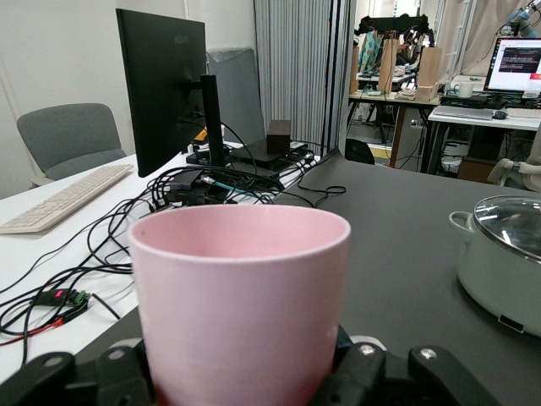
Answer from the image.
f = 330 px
The spot at [89, 249] or the spot at [306, 41]: which one is nearer the camera? The spot at [89, 249]
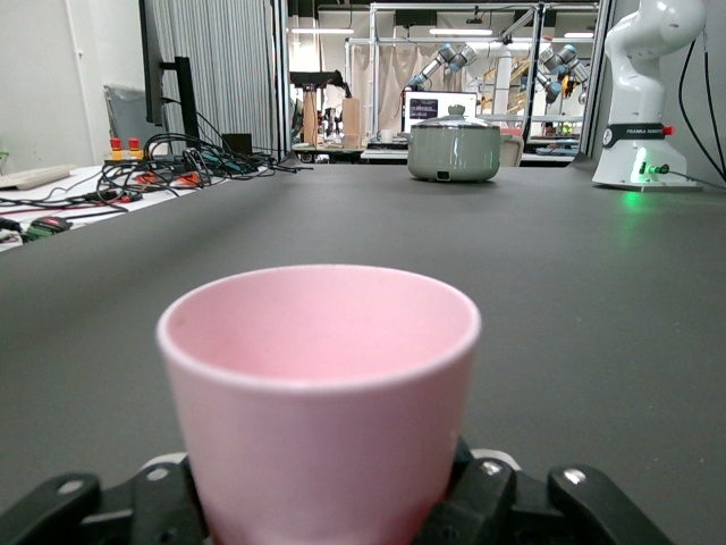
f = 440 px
The spot at [62, 508] or the spot at [692, 474]: which one is nearer the camera? The spot at [62, 508]
